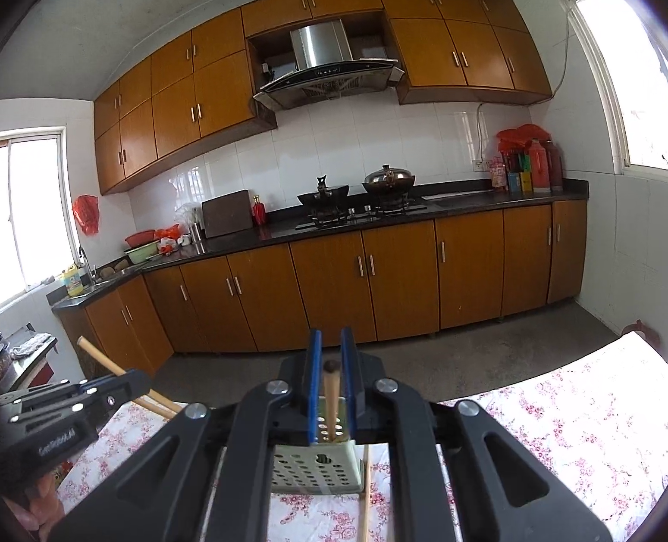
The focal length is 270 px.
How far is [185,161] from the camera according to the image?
1.76m

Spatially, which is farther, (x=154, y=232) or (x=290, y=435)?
(x=154, y=232)

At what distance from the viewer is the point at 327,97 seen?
4.920 feet

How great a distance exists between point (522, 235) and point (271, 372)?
1.65 m

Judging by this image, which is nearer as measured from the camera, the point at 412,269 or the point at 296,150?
the point at 412,269

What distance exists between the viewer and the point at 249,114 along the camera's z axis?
1305 mm

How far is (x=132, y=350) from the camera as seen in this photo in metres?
1.28

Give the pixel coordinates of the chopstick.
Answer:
[330, 402]

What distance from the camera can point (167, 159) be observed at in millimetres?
1509

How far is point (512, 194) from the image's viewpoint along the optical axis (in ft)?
4.40

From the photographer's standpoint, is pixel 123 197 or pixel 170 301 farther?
pixel 123 197

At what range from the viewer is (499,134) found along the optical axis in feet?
4.82

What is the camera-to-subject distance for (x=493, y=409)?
313mm

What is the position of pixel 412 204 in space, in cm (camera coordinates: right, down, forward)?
(45.9, -39.1, 148.0)

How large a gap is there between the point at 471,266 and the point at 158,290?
6.431 ft

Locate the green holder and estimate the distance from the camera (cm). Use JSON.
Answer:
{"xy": [316, 471], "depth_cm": 22.2}

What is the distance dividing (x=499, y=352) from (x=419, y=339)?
496 millimetres

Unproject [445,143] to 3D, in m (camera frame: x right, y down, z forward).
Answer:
(0.781, -0.893, 1.586)

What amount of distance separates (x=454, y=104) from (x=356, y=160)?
0.87 metres
